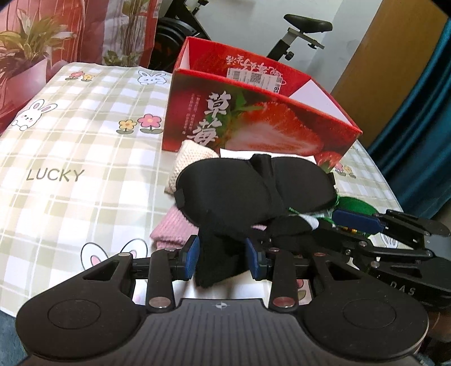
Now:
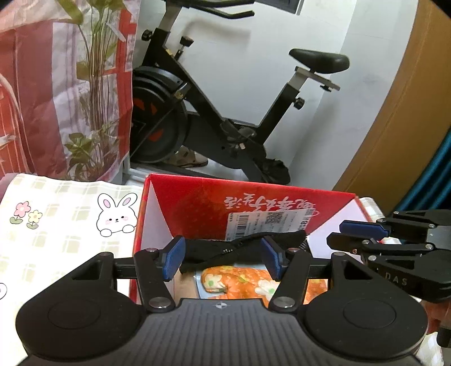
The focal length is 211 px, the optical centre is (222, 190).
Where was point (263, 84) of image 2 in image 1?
[262, 43]
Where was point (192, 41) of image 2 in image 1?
[207, 1]
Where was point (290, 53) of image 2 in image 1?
[284, 17]
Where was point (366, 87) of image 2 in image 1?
[346, 47]
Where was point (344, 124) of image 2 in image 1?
[327, 76]
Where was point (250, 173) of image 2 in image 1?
hidden
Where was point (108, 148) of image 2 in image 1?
hidden
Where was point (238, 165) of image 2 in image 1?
hidden
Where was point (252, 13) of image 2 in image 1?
out of view
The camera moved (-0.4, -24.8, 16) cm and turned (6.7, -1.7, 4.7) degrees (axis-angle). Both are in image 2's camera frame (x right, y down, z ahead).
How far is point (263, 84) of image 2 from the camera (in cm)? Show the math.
Match in image 1: (262, 43)
Lens distortion: too large to triangulate
Depth ≈ 100.7 cm
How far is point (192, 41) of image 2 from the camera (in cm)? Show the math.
Match in image 1: (207, 1)
Lens distortion: too large to triangulate
Depth ≈ 67.4 cm
